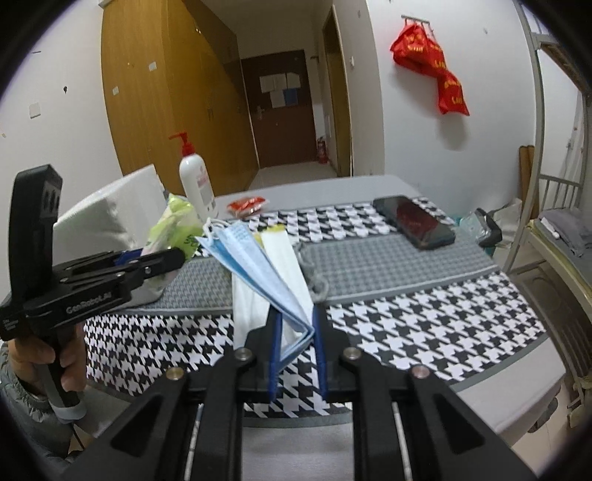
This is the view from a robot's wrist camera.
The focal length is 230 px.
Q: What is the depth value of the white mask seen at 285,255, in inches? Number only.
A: 8.8
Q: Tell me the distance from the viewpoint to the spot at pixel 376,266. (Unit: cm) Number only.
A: 27.4
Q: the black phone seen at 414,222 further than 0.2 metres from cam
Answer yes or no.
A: Yes
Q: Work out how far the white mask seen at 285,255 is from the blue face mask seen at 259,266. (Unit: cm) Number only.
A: 10.6
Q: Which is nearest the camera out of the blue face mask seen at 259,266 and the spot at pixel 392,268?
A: blue face mask seen at 259,266
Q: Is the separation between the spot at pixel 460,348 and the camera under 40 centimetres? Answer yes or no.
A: Yes
